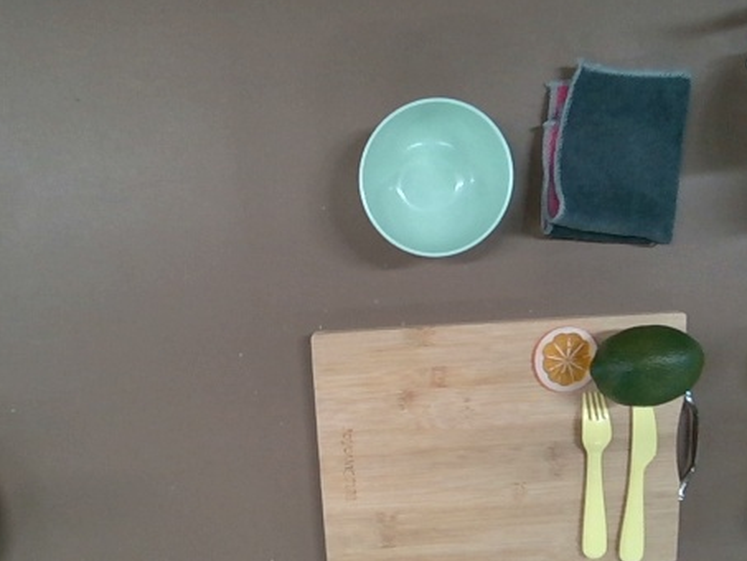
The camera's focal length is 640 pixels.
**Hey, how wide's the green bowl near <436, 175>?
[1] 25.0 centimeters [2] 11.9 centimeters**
2

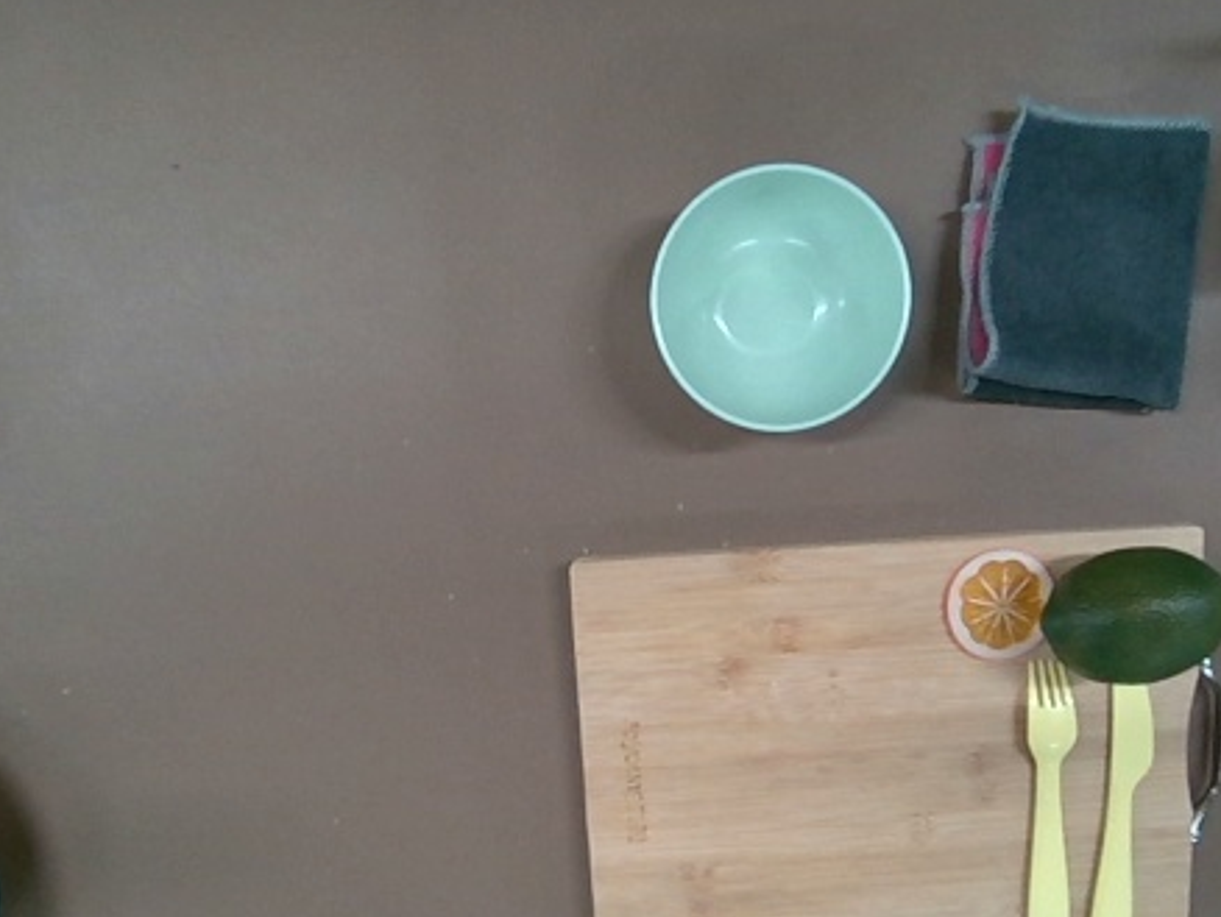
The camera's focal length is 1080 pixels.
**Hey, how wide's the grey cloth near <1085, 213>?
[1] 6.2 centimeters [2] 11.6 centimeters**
2

